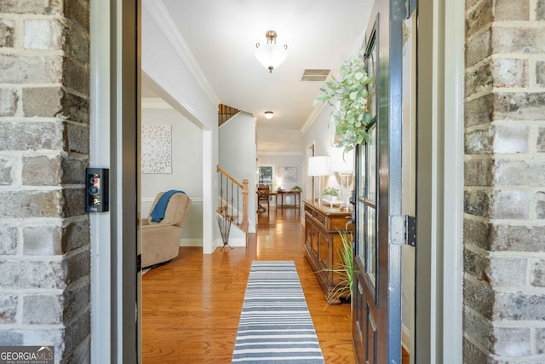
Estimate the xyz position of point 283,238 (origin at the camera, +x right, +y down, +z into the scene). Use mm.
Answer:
(237, 1159, 5230)

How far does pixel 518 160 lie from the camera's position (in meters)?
0.58

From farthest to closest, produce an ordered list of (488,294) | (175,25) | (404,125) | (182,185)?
(182,185), (175,25), (404,125), (488,294)

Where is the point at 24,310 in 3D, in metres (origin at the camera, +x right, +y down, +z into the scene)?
(-0.61, 0.32, 0.62)

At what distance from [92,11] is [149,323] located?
2.28 meters

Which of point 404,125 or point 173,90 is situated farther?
point 173,90

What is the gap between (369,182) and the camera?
1.28m

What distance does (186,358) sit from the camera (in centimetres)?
175

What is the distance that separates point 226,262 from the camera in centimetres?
378

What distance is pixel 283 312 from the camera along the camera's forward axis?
2330mm

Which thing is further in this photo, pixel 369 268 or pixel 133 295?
pixel 369 268

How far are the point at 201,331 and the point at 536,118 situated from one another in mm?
2319

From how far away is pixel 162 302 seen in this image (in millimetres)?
2533

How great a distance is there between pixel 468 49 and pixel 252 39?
2320 millimetres

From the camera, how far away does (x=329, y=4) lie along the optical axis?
204cm

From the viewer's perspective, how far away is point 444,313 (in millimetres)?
673

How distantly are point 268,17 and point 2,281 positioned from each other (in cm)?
240

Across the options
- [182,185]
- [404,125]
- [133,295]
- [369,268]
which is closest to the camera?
[133,295]

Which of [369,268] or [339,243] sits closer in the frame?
[369,268]

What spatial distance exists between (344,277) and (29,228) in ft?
7.91

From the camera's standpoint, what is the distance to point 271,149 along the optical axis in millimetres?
11195

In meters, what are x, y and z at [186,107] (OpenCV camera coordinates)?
(-1.02, -0.88, 3.00)

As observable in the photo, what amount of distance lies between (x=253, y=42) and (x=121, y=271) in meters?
2.53
